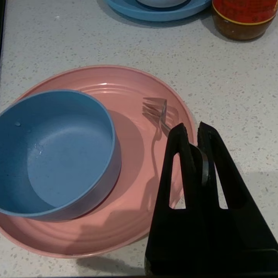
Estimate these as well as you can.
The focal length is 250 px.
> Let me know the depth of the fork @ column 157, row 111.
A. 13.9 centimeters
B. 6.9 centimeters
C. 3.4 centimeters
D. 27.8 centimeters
D
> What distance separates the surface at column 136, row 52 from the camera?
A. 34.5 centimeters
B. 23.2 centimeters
A
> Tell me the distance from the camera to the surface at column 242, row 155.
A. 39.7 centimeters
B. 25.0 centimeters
B
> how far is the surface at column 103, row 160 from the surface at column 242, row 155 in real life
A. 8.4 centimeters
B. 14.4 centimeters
B
